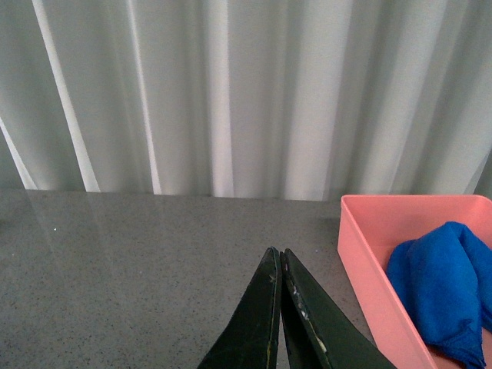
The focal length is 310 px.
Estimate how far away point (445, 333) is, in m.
0.348
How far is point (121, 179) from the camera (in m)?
0.721
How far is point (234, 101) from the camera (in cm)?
57.6
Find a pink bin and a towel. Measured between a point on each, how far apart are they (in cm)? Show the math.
Pink bin: pixel (369, 265), depth ≈ 38.6 cm
Towel: pixel (442, 288), depth ≈ 37.5 cm
Gap across the image ≈ 9.1 cm
Depth gap = 38.6 - 37.5 = 1.1 cm
Distance = √(gap across the image² + depth gap²) = √(9.1² + 1.1²) = 9.2 cm
